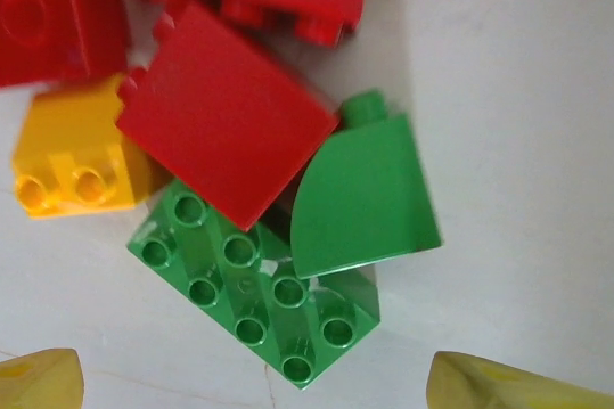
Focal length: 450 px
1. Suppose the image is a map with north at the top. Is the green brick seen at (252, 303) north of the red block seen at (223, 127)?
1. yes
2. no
2. no
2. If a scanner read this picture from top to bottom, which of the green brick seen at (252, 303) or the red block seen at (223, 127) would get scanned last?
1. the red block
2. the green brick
2. the green brick
